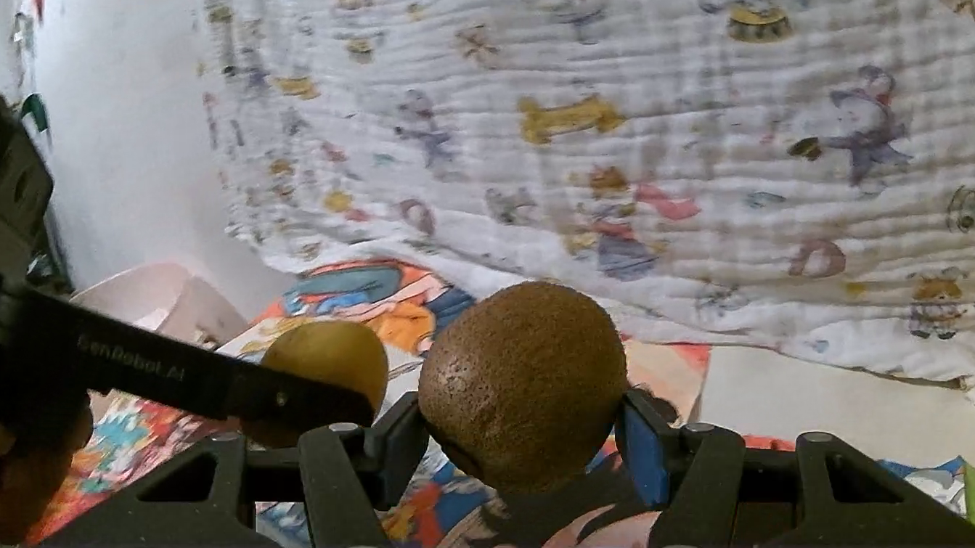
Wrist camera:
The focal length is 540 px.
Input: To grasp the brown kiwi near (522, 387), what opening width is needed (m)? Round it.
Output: 0.05 meters
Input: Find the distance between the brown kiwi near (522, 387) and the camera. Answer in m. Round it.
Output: 0.12 meters
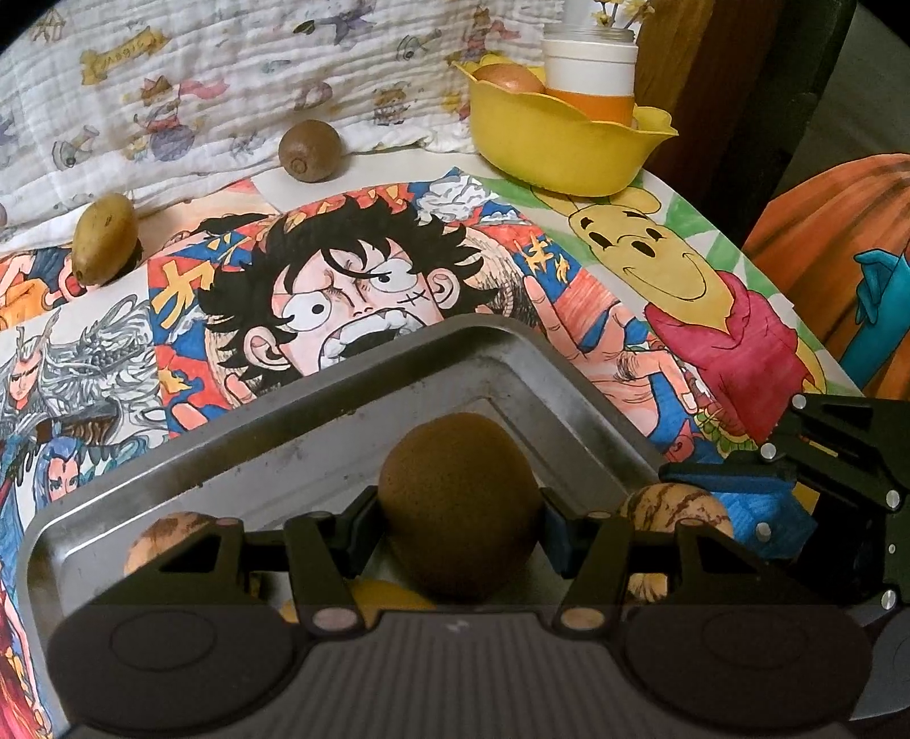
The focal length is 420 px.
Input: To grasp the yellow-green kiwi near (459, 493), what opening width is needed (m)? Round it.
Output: 0.06 meters
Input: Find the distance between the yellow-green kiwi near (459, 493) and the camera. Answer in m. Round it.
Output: 0.13 meters
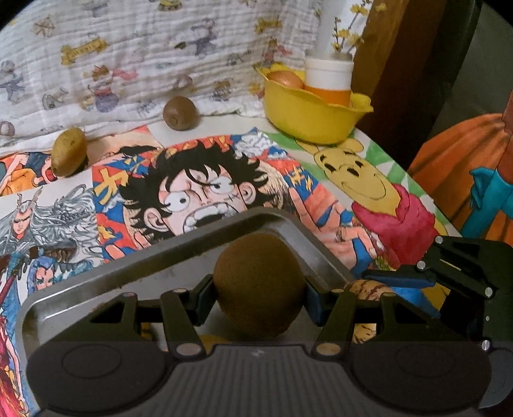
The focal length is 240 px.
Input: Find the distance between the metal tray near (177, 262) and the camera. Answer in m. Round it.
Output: 0.20 meters
